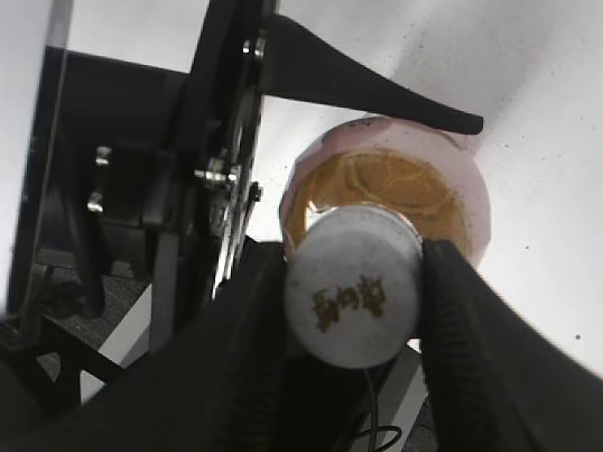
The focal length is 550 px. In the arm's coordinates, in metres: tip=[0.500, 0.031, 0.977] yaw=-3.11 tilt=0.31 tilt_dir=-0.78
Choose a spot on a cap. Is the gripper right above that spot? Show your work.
Cap: pixel (352, 300)
Where the gripper would land: (356, 283)
Gap right in the image ~ 0.002 m
Gap up in the image ~ 0.003 m
Image right, in the arm's axes = (cos(yaw), sin(yaw)) = (cos(-3.11), sin(-3.11)) = (-1.000, -0.032)
Image up, in the arm's axes = (-sin(yaw), cos(yaw)) = (0.032, -1.000)
Move = gap right * image right + gap up * image up = 0.002 * (-1.000, -0.032) + 0.003 * (0.032, -1.000) = (-0.002, -0.003) m
Target = tip + move = (0.500, 0.031) + (-0.002, -0.003) = (0.498, 0.028) m
Length of the move = sqrt((-0.002)**2 + (-0.003)**2) = 0.004 m
Lined up (within 0.02 m)? 0.004 < 0.02, so yes
